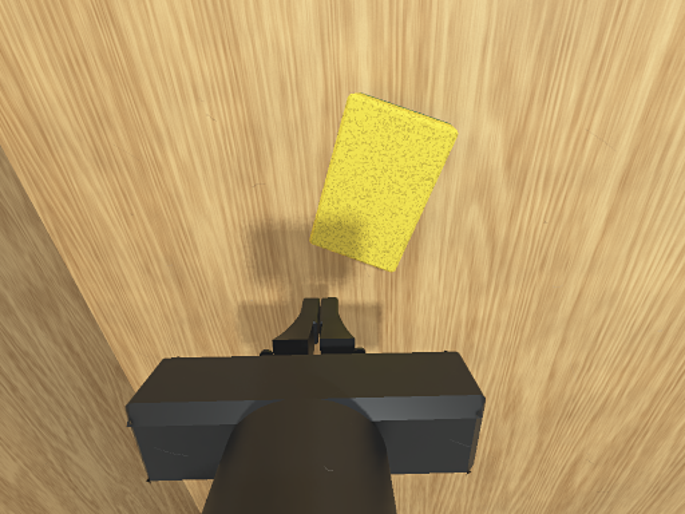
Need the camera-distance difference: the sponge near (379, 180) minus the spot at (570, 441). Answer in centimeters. -11.4 centimetres
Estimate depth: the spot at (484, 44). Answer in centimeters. 16.9 centimetres
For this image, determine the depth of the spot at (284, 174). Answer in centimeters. 22.5 centimetres
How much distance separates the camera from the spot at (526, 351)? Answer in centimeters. 25.8 centimetres
